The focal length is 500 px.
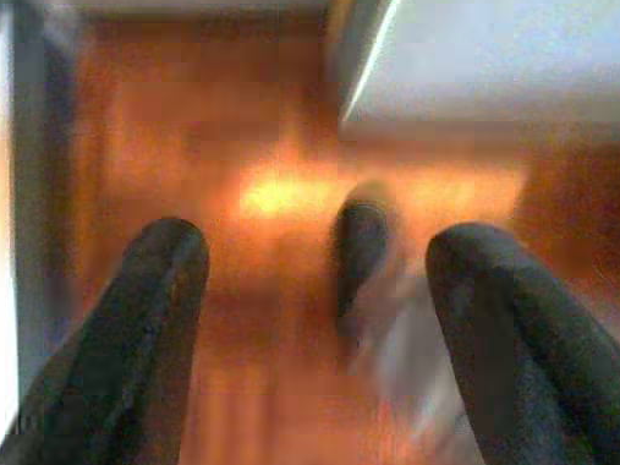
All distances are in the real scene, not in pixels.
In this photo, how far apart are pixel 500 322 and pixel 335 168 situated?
0.586 meters

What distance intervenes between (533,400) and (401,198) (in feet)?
1.975

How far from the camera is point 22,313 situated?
589mm

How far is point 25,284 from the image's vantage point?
591 millimetres

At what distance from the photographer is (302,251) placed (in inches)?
25.70

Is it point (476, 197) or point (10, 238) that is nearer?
point (10, 238)

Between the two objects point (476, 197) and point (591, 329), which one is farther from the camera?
point (476, 197)

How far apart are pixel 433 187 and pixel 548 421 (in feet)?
2.022

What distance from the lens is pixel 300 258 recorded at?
0.653 metres

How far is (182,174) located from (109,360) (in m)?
0.610

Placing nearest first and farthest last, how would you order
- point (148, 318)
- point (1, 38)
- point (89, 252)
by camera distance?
point (148, 318)
point (1, 38)
point (89, 252)

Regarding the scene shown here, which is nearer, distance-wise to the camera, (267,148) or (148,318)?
(148,318)

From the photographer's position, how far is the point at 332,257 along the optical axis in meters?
0.655

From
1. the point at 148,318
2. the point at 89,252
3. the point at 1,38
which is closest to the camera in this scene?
the point at 148,318

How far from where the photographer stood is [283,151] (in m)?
0.651

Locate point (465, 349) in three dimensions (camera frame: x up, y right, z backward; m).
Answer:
(-0.021, 0.027, -0.091)

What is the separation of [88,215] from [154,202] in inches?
3.43

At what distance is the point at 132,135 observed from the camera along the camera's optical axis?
0.639 metres

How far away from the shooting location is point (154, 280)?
7.5cm

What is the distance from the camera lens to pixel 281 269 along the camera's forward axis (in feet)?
2.137

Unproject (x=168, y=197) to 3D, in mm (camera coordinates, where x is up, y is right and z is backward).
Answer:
(46, -187, -645)

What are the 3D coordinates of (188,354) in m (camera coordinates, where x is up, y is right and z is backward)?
(-0.022, -0.022, -0.090)

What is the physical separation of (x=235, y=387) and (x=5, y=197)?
14.37 inches
